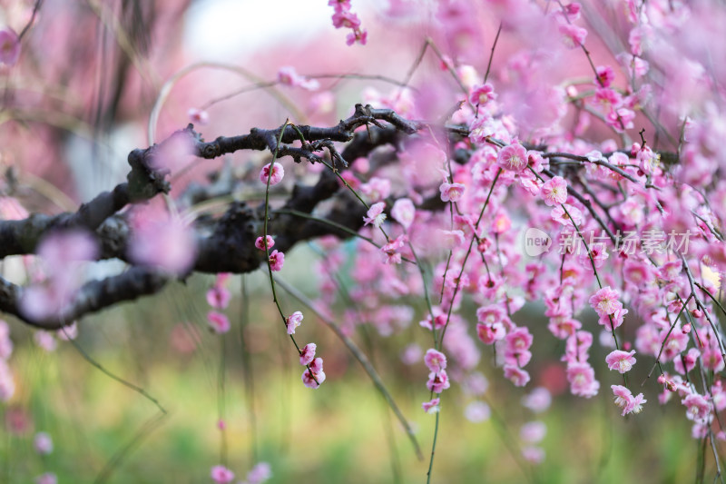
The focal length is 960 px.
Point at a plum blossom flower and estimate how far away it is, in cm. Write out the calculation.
Pixel: (161, 242)
Endpoints: (132, 221), (192, 263)
Size in the image = √((192 − 132)² + (263 − 221)²) = 73 px
Physical size ≈ 2.5 cm
Distance = focal length × physical size ÷ size in the image = 960 × 2.5 ÷ 73 = 32.9 cm
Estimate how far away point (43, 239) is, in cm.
31.3
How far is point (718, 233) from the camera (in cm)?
26.0
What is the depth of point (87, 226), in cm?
30.8
